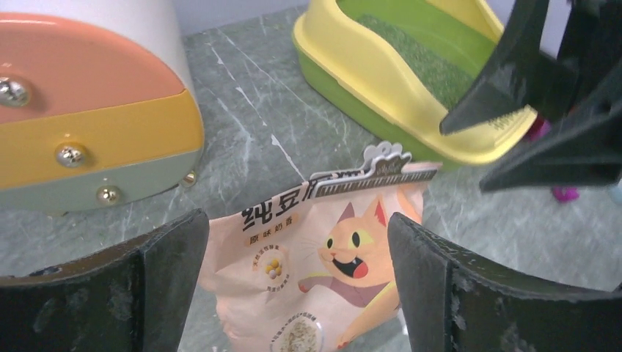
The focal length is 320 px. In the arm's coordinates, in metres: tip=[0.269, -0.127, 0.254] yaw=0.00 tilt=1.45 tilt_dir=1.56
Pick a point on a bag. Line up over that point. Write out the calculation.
Bag: at (298, 276)
Going straight down, the gripper lands at: (287, 286)
Gap right in the picture: about 0.010 m
Gap up in the picture: about 0.011 m
Picture right, in the arm's axes = (cos(yaw), sin(yaw)) = (cos(0.00), sin(0.00)) = (1.000, 0.000)
Picture up, in the arm's axes = (-sin(yaw), cos(yaw)) = (0.000, 1.000)
Move = gap right * picture right + gap up * picture up = 0.010 * (1.000, 0.000) + 0.011 * (0.000, 1.000) = (0.010, 0.011) m
Target = tip + move = (0.269, -0.127) + (0.010, 0.011) = (0.279, -0.116) m
Distance to move = sqrt(0.010^2 + 0.011^2) = 0.015 m
Lined up to begin with (within 0.02 m)? 0.015 < 0.02, so yes
